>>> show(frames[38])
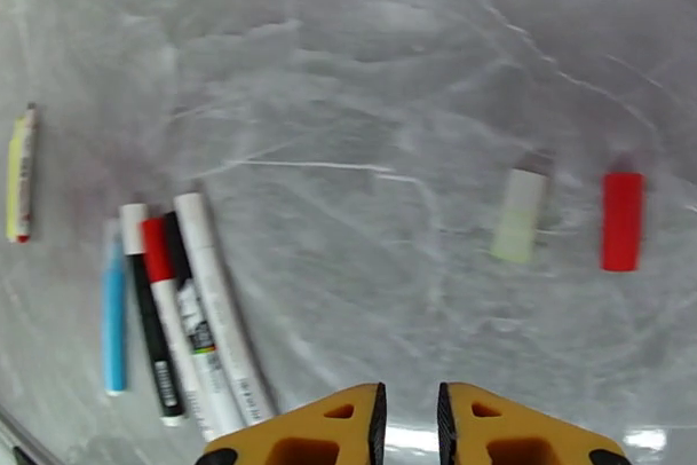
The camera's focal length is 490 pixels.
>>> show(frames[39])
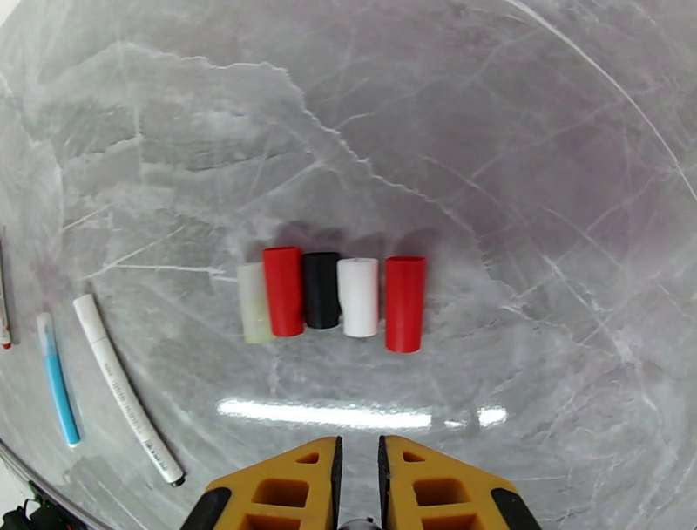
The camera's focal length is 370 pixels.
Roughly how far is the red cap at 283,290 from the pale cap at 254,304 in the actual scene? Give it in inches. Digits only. 0.7
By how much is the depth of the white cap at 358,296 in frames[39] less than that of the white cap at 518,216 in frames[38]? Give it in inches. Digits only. 1.9
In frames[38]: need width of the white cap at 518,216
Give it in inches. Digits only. 0.7
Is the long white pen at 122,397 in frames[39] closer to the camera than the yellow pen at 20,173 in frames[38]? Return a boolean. true
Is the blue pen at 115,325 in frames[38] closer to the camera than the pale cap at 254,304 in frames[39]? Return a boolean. false
